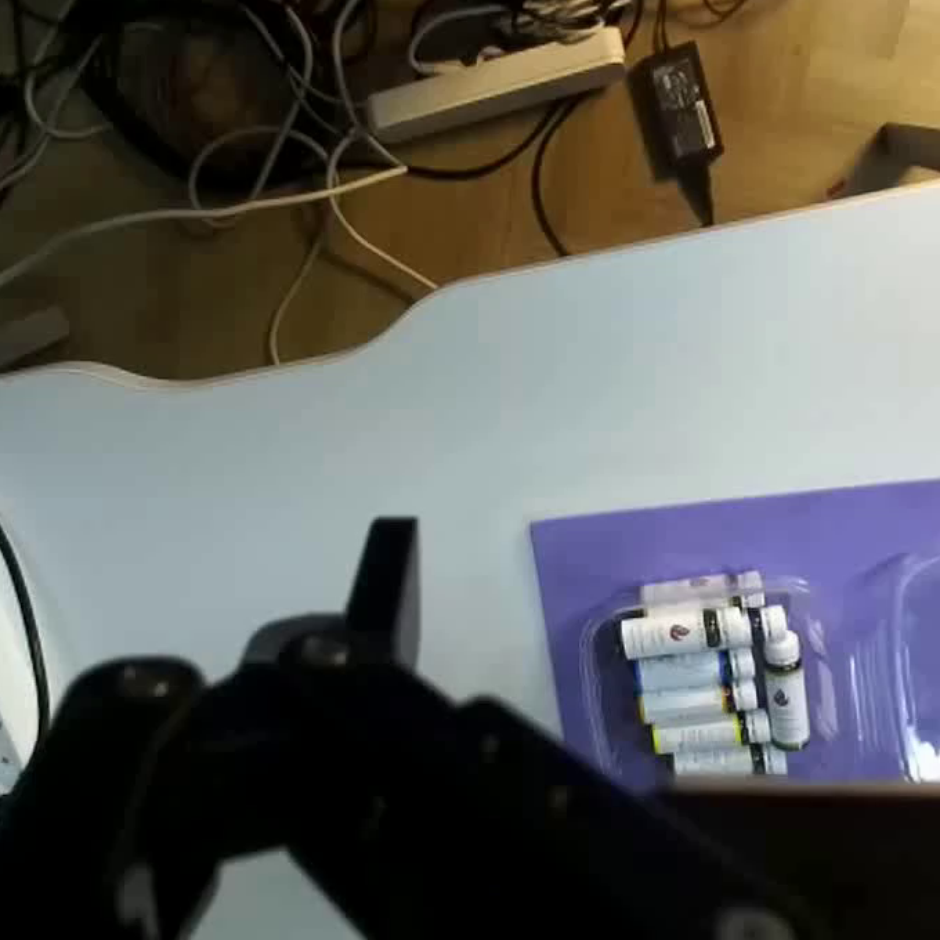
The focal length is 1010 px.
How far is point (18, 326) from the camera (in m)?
1.444
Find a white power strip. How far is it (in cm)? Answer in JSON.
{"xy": [552, 71], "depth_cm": 125.5}
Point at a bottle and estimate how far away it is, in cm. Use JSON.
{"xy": [785, 686], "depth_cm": 64.5}
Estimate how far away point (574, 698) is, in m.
0.688
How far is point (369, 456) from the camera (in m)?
0.646
